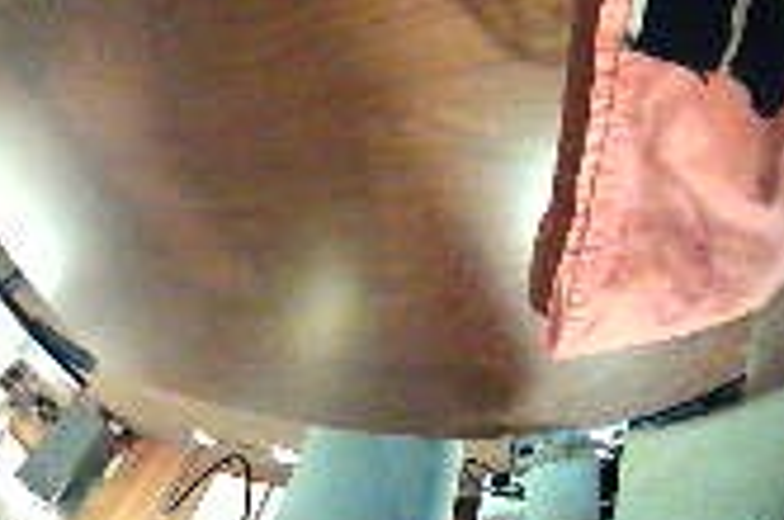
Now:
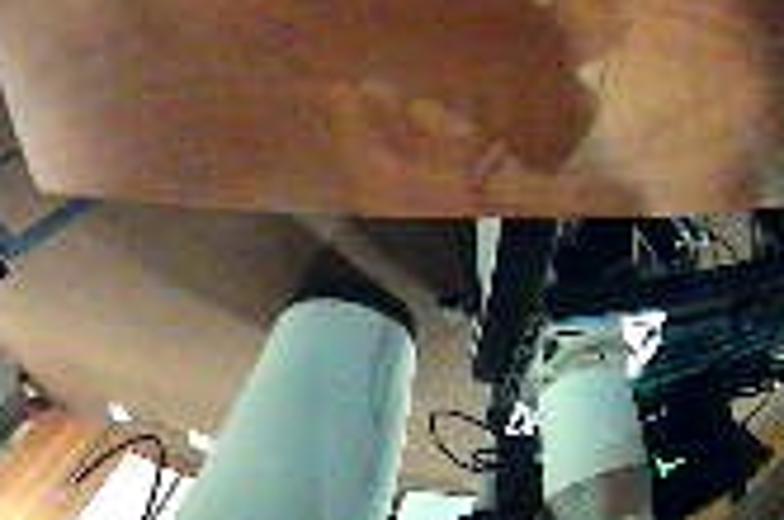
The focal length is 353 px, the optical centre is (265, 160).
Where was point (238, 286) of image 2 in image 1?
hidden
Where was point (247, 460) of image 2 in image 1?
[320, 493]
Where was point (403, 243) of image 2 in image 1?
hidden
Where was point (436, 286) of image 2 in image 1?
hidden
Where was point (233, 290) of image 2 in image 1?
hidden
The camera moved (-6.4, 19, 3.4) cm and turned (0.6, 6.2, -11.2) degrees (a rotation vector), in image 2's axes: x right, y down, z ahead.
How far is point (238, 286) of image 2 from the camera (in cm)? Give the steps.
In image 1: hidden, so can't triangulate
Estimated depth ≈ 138.6 cm
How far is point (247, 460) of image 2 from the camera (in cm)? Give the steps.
In image 1: (320, 493)
Lens distortion: too large to triangulate
Estimated depth ≈ 65.6 cm
